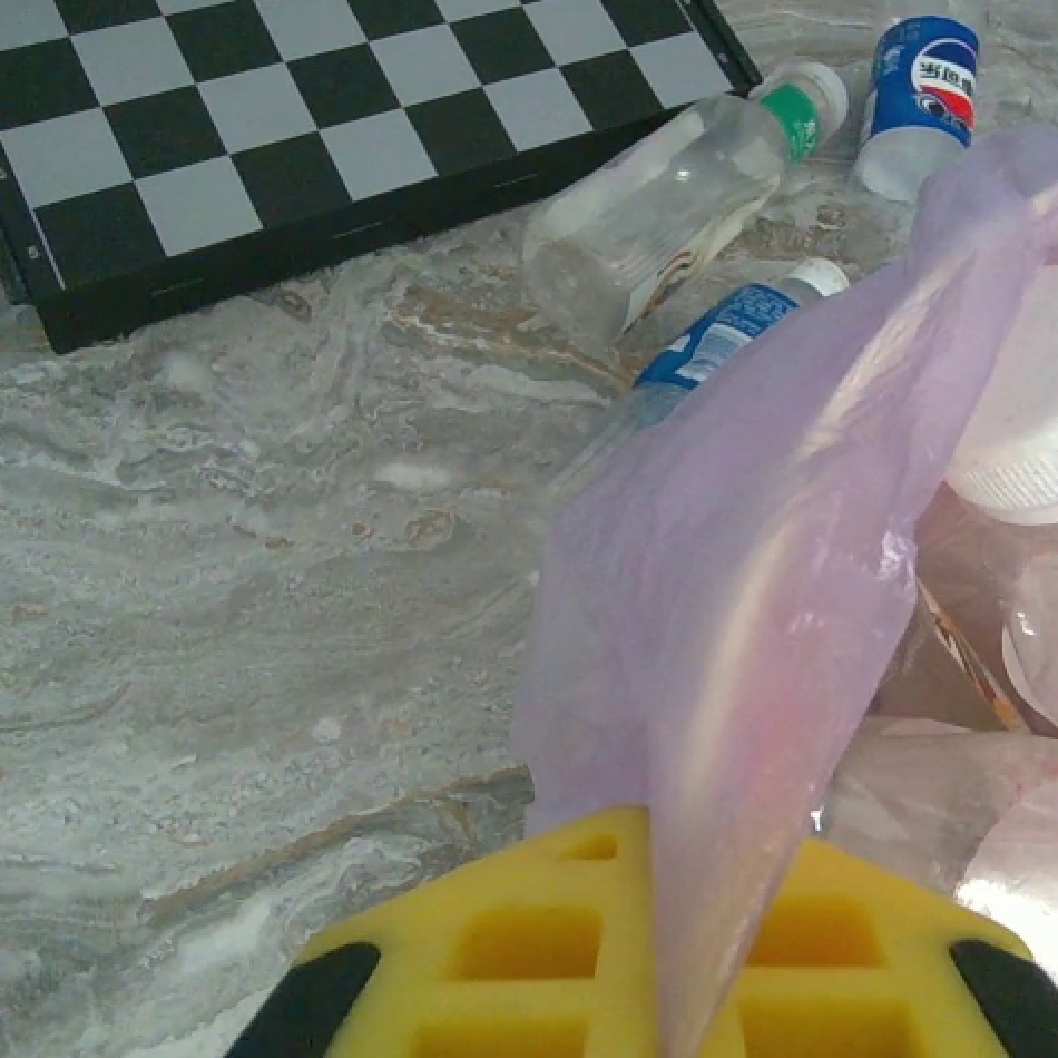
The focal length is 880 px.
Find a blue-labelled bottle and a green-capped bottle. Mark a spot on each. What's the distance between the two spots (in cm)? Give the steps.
Blue-labelled bottle: at (921, 79), depth ≈ 44.8 cm
Green-capped bottle: at (660, 201), depth ≈ 39.2 cm
Offset across the image ≈ 16.0 cm
Depth offset = 44.8 − 39.2 = 5.6 cm
Total distance = √(offset across the image² + depth offset²) = √(16.0² + 5.6²) = 17.0 cm
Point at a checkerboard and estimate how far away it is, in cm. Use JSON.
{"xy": [259, 123], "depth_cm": 38.4}
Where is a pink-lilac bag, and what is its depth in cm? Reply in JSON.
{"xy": [749, 635], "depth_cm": 7.3}
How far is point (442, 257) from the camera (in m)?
0.427
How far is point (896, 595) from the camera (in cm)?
7.8
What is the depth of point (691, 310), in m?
0.444
